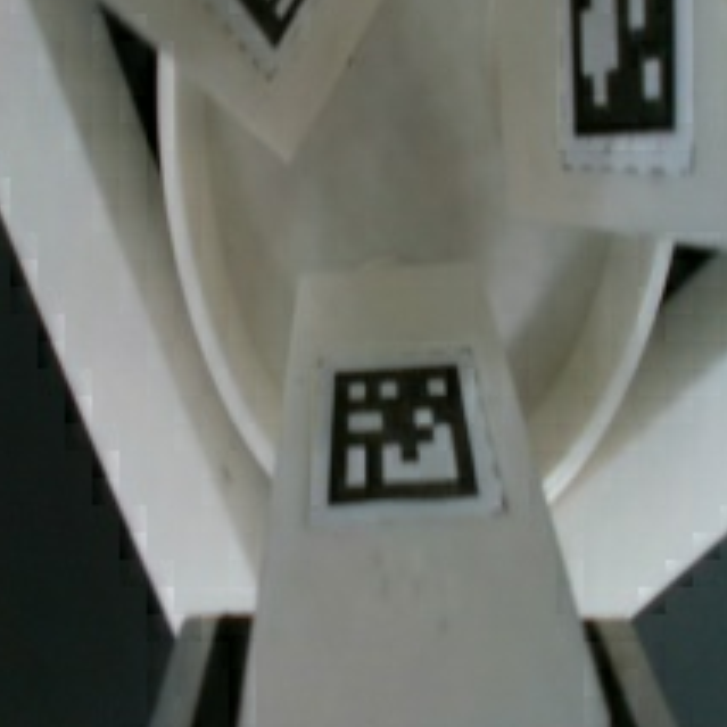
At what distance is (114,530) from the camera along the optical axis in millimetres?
153

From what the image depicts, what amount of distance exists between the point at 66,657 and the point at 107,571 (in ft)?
0.07

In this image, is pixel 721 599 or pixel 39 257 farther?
pixel 721 599

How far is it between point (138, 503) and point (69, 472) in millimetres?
46

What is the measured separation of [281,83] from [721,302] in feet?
0.32

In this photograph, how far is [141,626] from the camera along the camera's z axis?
0.16 m

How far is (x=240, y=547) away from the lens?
0.12m

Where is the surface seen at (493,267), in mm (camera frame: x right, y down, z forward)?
(30, -13, 126)

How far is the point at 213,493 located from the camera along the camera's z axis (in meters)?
0.12

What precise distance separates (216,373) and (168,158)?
25 millimetres

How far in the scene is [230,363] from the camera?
0.373ft

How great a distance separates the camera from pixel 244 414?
112 mm

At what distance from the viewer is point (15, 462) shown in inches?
5.99

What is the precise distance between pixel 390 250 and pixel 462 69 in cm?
2.8

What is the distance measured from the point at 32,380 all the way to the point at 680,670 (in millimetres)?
181

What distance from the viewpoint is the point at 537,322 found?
0.409 feet

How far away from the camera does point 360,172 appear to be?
12.5 cm

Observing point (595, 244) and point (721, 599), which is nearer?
point (595, 244)

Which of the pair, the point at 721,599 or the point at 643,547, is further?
the point at 721,599

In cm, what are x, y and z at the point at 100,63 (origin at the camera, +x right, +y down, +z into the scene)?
(-5.6, -3.6, 11.5)

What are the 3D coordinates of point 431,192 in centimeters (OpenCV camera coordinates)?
(1.6, -2.2, 12.5)
